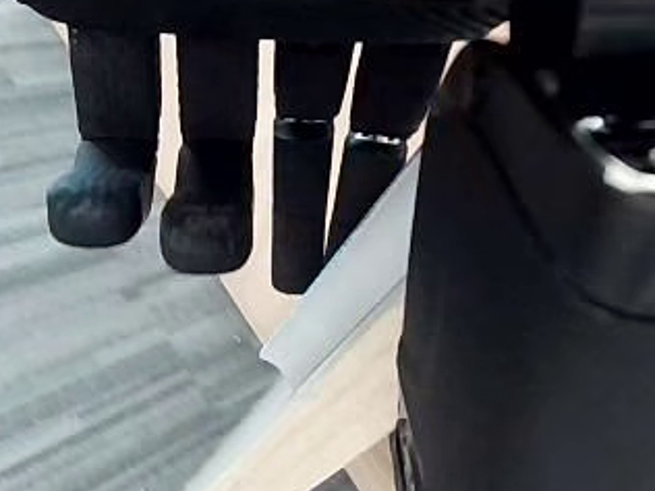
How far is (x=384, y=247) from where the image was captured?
4.44 inches

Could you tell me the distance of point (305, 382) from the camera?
14.1cm

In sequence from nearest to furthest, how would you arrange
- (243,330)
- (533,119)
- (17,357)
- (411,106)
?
1. (533,119)
2. (411,106)
3. (17,357)
4. (243,330)

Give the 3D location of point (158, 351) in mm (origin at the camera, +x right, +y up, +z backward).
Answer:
(-231, -143, -837)

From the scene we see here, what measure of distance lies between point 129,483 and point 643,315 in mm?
785

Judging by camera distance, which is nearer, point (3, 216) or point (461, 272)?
point (461, 272)

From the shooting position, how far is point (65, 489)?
69.9 centimetres

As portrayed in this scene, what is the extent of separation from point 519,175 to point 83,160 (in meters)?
0.09

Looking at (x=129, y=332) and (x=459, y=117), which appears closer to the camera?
(x=459, y=117)

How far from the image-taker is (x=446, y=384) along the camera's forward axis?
0.06m

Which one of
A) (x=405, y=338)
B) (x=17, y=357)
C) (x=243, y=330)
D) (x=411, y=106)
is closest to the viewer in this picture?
(x=405, y=338)

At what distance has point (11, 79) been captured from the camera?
3.225ft

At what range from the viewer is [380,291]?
0.380 ft

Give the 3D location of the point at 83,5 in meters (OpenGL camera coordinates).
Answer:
(-0.027, 0.027, -0.065)

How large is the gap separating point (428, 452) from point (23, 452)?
0.76 m

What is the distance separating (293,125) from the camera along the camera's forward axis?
12.4cm

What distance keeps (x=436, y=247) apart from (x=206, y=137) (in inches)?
3.24

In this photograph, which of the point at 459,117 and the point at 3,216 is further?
the point at 3,216

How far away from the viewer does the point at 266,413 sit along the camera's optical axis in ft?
0.52

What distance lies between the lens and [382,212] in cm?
11.3

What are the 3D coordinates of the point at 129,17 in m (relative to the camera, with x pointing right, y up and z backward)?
(-0.023, 0.026, -0.068)

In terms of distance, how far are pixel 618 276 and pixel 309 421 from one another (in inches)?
5.23

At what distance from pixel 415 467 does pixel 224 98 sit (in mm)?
81
